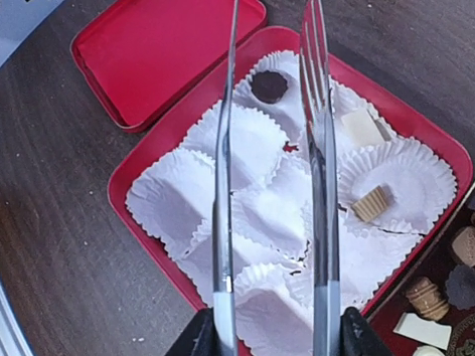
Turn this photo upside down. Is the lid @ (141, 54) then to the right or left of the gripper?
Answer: right
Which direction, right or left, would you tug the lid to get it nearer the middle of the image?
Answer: right
